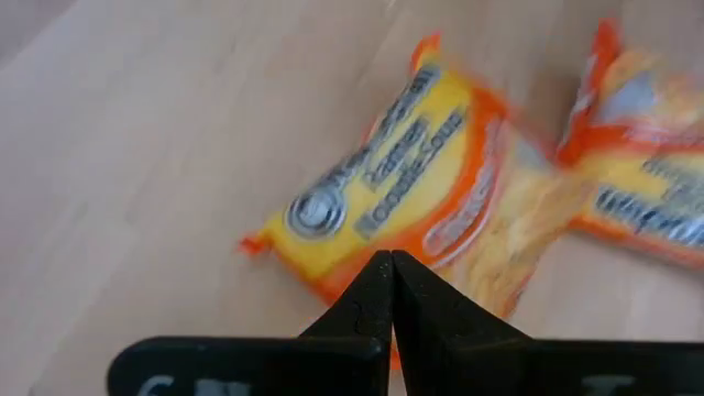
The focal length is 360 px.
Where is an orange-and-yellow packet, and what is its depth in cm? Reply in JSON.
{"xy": [634, 136], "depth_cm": 18.7}
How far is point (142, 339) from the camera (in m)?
0.147
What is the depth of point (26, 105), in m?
0.157
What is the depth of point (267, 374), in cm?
3.6
